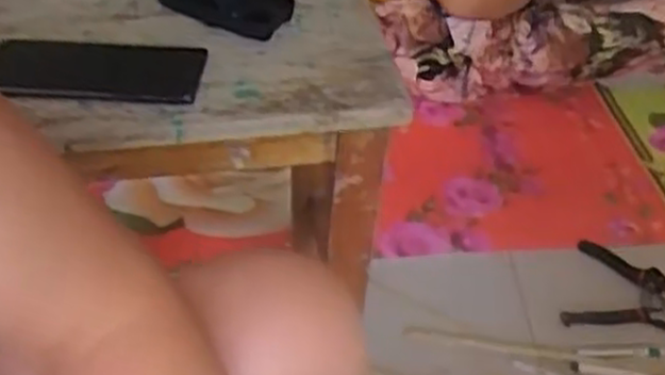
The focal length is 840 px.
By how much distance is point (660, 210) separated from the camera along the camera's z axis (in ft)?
4.011

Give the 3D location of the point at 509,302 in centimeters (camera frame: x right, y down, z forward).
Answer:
(22.6, 14.6, 107.3)

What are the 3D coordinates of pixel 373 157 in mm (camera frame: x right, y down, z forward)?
(32, -24, 659)

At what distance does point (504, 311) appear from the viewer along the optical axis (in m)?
1.059

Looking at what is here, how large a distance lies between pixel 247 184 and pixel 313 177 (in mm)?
258

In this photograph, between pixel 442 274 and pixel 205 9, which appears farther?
pixel 442 274

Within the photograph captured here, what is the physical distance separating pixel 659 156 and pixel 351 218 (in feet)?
2.435

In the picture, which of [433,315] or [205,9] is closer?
[205,9]

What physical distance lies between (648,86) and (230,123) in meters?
1.027

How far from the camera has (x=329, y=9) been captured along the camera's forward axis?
73.2 centimetres

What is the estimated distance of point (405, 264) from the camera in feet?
3.630

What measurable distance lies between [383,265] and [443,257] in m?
0.086

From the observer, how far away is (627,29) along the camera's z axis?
1232 millimetres

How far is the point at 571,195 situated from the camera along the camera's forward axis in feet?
3.932

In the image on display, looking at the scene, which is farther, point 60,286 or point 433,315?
point 433,315

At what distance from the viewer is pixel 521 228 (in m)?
1.152

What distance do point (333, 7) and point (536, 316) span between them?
1.715 ft

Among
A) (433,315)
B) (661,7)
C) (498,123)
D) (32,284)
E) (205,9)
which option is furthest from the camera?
(498,123)

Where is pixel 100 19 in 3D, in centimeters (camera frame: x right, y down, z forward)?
(-18.9, -13.6, 68.6)

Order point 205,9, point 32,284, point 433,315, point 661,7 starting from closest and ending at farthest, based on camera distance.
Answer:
point 32,284
point 205,9
point 433,315
point 661,7

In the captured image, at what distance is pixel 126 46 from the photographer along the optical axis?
2.121 ft

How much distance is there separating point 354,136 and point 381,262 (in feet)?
1.584

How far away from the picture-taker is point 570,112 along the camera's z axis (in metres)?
1.346
